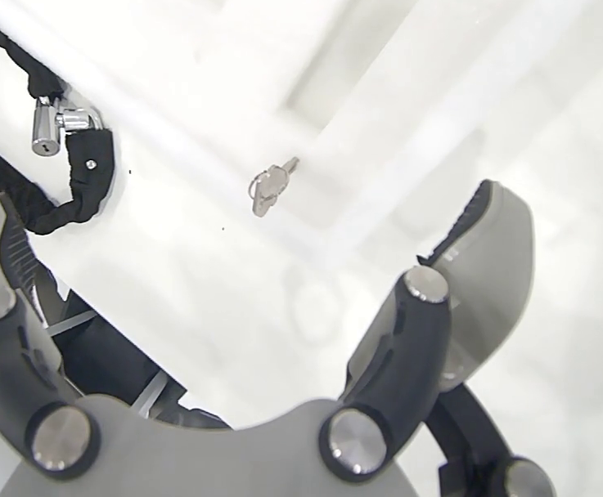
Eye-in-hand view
For this image, determine the depth of the spot at pixel (551, 91). In inches, please. Leave out the unit.
7.0
Relative to the camera, is the spot at pixel (158, 302) nearer than the spot at pixel (393, 218)?
no
Tell me the distance from the camera to the spot at pixel (70, 102). In inches, please. Leave out the unit.
10.0
